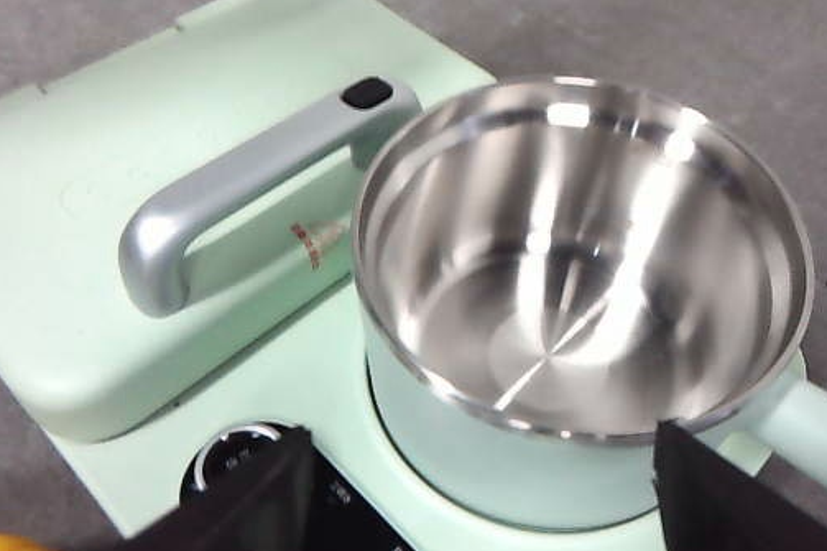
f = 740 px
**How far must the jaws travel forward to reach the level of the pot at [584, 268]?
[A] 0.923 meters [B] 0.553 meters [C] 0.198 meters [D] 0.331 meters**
[C] 0.198 meters

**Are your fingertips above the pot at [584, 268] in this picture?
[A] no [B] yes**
[A] no

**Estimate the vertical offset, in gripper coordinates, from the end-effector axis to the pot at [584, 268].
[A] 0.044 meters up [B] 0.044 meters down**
[B] 0.044 meters down

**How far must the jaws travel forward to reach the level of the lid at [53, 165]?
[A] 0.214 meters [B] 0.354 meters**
[A] 0.214 meters

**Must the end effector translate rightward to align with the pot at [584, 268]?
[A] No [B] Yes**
[B] Yes

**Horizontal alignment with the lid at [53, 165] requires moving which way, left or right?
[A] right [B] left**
[B] left

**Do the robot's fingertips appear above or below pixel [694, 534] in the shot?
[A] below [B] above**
[B] above

